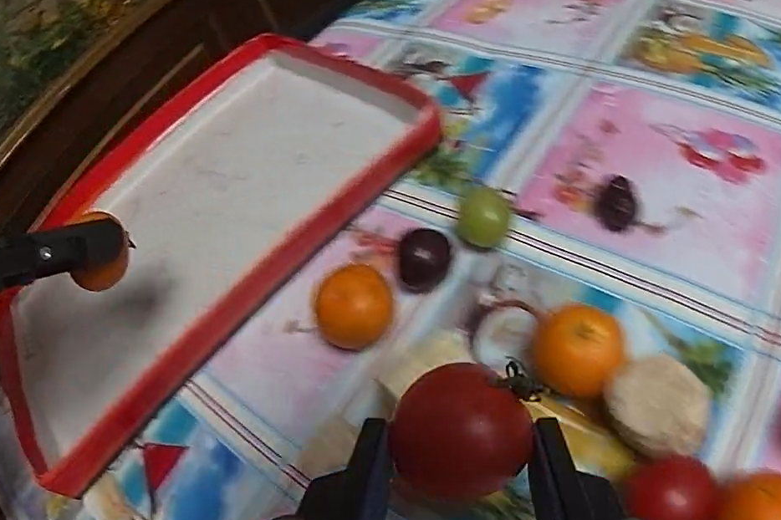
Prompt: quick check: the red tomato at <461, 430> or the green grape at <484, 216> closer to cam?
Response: red tomato

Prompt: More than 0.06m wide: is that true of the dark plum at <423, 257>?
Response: no

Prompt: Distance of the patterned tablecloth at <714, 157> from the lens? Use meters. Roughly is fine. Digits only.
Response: 0.24

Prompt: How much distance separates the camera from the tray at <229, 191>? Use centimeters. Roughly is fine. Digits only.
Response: 29

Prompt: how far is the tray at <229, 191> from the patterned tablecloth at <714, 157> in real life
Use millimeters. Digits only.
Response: 282

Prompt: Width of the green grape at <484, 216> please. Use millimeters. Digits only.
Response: 25

